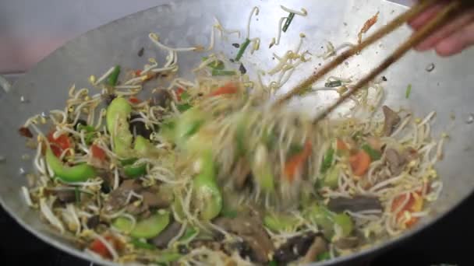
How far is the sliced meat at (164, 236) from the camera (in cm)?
79.5
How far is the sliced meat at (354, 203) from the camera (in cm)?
79.8
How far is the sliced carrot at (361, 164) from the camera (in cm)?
83.2
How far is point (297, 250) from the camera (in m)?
0.770
